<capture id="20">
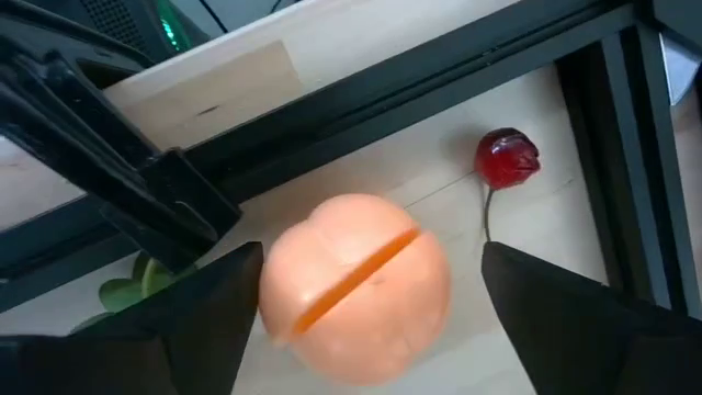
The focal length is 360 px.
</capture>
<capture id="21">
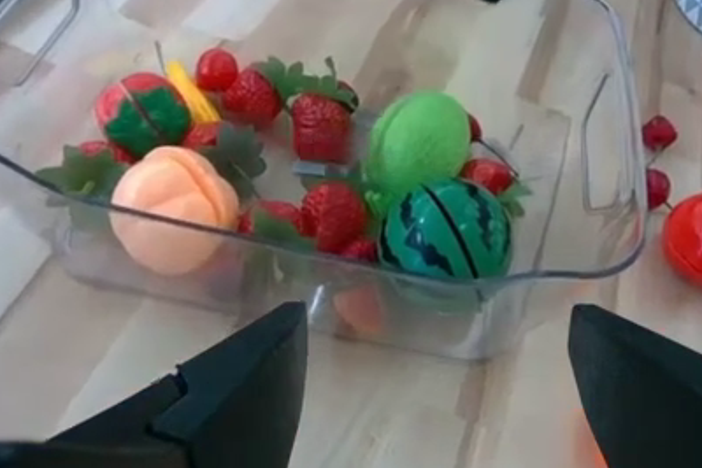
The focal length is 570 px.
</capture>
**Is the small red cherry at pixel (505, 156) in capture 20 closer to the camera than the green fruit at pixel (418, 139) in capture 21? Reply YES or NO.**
YES

